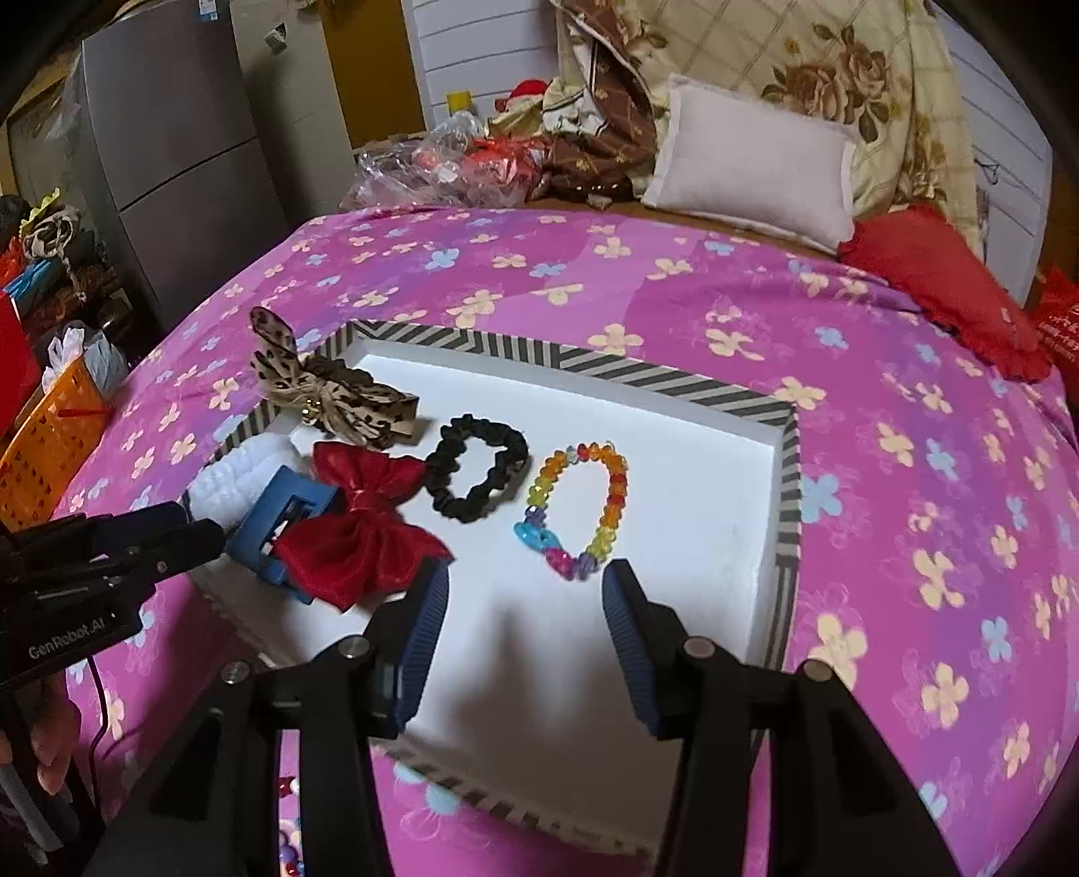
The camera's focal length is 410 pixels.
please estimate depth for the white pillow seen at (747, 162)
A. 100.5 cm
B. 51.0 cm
B. 51.0 cm
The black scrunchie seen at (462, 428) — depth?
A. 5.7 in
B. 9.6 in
B. 9.6 in
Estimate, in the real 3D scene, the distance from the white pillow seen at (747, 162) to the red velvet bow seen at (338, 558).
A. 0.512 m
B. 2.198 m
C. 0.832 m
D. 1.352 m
C. 0.832 m
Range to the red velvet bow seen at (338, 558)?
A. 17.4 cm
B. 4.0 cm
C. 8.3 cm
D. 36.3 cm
A. 17.4 cm
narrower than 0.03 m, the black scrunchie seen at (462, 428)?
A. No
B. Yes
A. No
